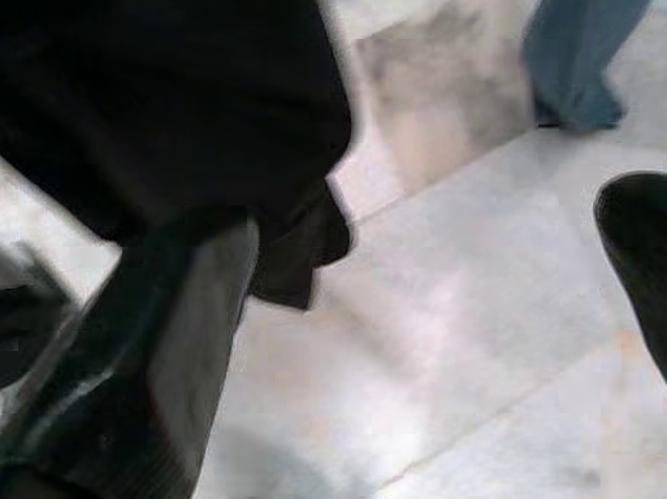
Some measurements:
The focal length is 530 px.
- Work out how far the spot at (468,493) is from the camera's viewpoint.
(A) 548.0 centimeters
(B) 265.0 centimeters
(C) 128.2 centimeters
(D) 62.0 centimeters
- D
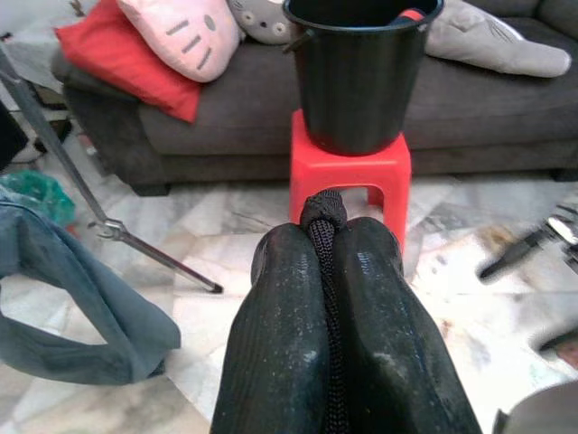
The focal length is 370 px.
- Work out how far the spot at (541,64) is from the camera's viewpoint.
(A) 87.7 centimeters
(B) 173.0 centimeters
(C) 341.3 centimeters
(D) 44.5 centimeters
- A
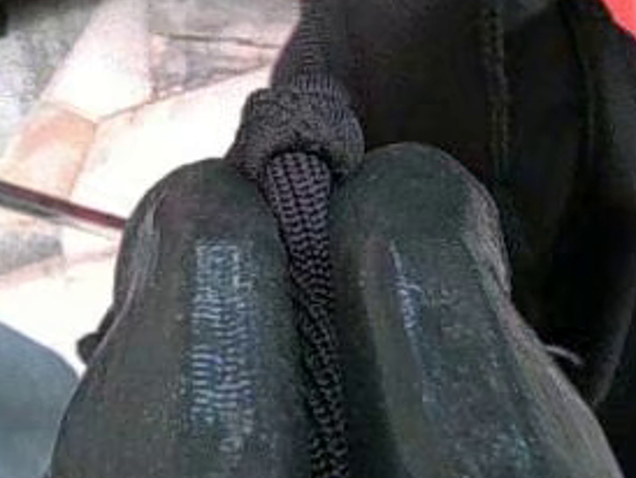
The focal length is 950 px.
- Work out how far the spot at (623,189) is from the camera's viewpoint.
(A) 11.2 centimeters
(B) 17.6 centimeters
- B
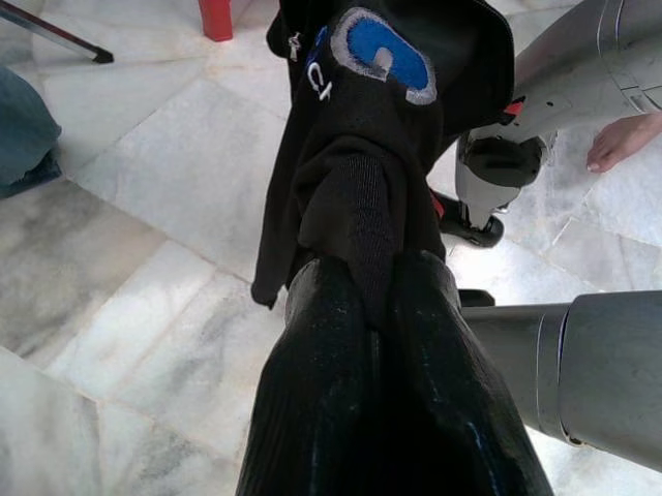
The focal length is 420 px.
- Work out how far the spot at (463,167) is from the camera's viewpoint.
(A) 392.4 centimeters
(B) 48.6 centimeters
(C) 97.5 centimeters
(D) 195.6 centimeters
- B
